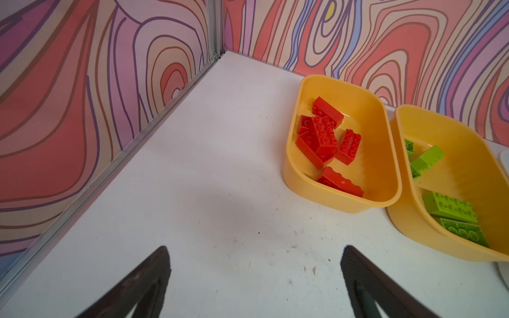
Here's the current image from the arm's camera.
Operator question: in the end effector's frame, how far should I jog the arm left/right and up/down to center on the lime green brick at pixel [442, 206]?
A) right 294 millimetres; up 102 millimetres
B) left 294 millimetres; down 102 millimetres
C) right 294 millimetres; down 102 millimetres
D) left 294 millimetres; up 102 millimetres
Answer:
C) right 294 millimetres; down 102 millimetres
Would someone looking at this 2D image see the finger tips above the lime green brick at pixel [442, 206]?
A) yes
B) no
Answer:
B) no
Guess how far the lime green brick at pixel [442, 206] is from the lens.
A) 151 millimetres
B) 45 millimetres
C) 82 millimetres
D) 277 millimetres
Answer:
D) 277 millimetres
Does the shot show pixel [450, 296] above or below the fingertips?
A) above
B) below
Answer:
B) below
